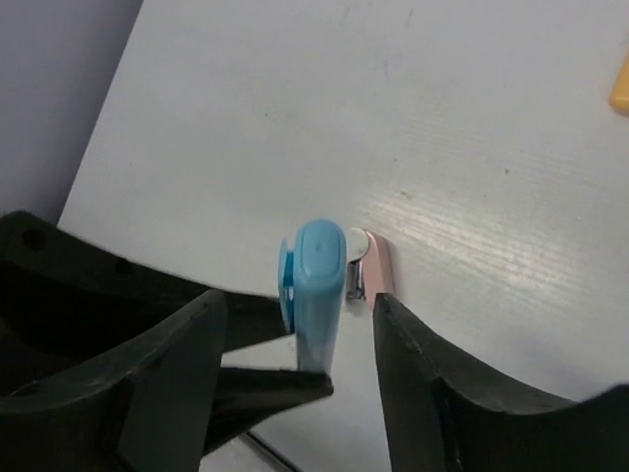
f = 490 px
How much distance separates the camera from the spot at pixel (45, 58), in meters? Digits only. 0.584
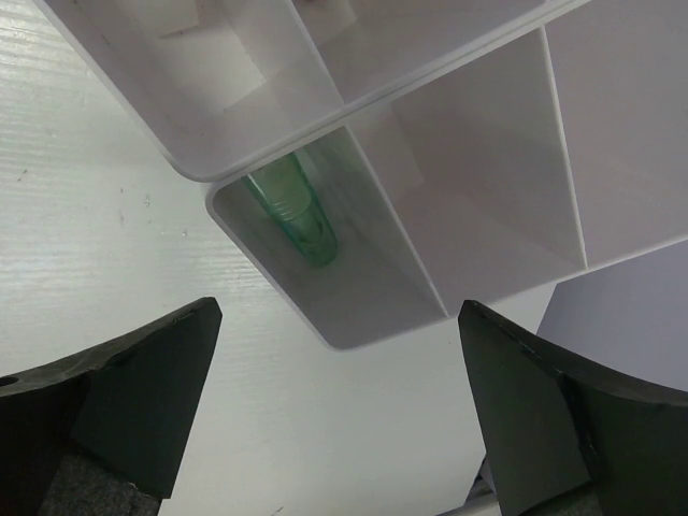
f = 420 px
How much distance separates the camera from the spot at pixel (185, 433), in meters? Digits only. 0.122
